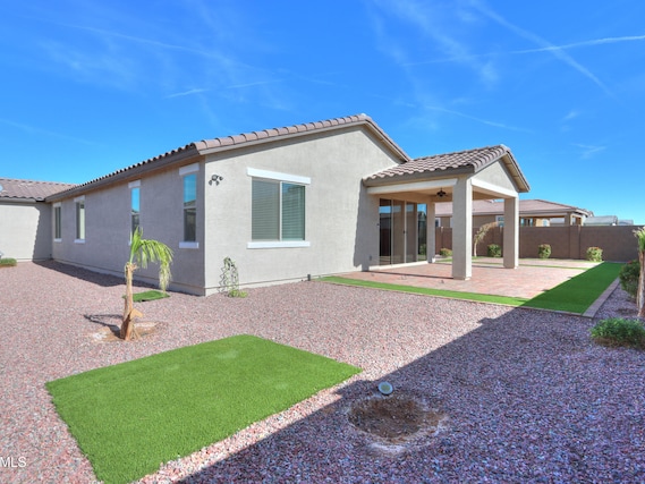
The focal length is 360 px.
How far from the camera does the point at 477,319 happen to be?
6.93 meters

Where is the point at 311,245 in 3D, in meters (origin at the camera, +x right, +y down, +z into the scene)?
(-0.39, 0.11, 11.87)

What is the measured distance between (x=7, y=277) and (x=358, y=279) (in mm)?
12959

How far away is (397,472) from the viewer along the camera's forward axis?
2.47 meters

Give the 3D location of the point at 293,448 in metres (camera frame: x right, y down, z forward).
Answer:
(-0.23, 1.58, 2.73)

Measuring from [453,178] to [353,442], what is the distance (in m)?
10.4

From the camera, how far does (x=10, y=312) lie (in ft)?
23.8

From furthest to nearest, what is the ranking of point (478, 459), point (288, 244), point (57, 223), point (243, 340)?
point (57, 223) > point (288, 244) > point (243, 340) > point (478, 459)

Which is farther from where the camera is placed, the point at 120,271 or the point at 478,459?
the point at 120,271

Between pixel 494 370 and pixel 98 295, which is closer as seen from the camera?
pixel 494 370

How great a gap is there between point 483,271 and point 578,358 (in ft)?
34.2

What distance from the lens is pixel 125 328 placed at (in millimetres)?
5544

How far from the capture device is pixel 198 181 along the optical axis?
9.13m

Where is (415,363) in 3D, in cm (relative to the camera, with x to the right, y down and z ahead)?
(119, 156, 463)

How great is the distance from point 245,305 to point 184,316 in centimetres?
147

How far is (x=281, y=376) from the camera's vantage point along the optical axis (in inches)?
162

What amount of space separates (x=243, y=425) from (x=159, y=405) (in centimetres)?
94

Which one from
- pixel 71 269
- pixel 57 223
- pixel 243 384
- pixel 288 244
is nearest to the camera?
pixel 243 384

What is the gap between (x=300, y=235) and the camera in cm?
1157

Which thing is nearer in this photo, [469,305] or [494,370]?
[494,370]

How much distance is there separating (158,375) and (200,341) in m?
1.42

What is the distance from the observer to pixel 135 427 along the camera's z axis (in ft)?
9.66

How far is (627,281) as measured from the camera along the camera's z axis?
326 inches
